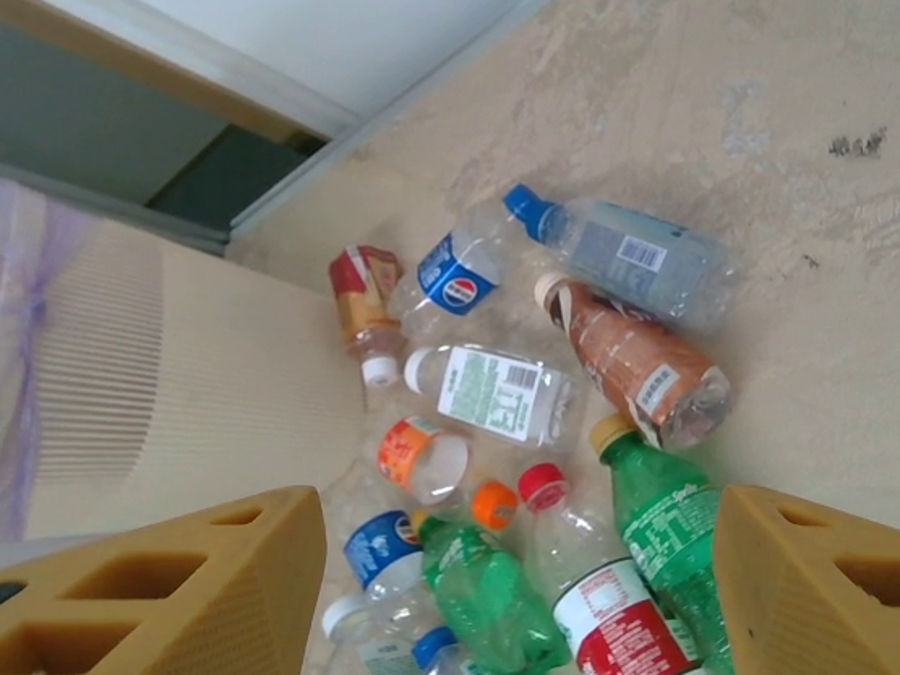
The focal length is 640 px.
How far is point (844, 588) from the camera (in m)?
0.064
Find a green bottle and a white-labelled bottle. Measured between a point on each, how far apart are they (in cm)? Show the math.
Green bottle: pixel (488, 601), depth ≈ 41.1 cm
White-labelled bottle: pixel (516, 398), depth ≈ 44.7 cm
Gap across the image ≈ 12.6 cm
Depth gap = 44.7 - 41.1 = 3.6 cm
Straight-line distance = √(gap across the image² + depth gap²) = √(12.6² + 3.6²) = 13.1 cm
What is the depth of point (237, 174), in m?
2.941
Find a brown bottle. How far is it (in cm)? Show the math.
Pixel: (646, 370)
Opposite edges: (596, 384), (659, 323)
Size in pixels = √((659 - 596)² + (384 - 323)²) = 88 px
Real size ≈ 5.3 cm
Depth = focal length × real size / size in pixels = 640 × 5.3 / 88 = 38.5 cm
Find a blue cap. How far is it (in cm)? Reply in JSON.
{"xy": [524, 203], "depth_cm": 49.3}
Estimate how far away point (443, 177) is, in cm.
62.9
